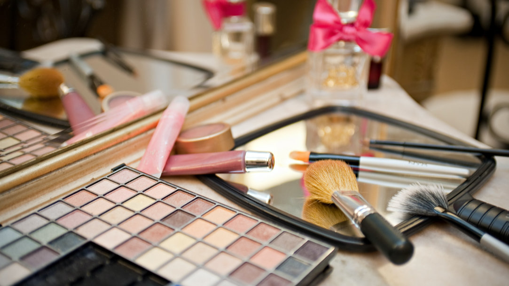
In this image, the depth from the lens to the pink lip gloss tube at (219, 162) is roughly 19.6 inches.
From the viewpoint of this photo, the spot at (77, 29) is 21.0 inches away.
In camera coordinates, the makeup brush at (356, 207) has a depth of 17.1 inches.
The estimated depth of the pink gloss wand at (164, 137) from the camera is 20.5 inches.
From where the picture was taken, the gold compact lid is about 20.5 inches away.
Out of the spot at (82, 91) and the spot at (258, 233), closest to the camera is the spot at (258, 233).
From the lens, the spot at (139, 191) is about 18.4 inches away.
